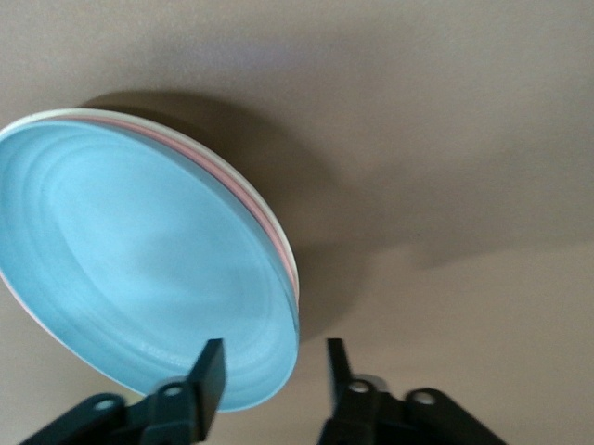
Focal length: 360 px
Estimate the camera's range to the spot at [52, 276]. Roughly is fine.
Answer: approximately 22 cm
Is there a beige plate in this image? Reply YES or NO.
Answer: YES
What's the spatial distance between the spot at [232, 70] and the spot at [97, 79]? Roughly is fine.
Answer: approximately 7 cm
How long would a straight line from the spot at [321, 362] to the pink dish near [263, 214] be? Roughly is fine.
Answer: approximately 15 cm
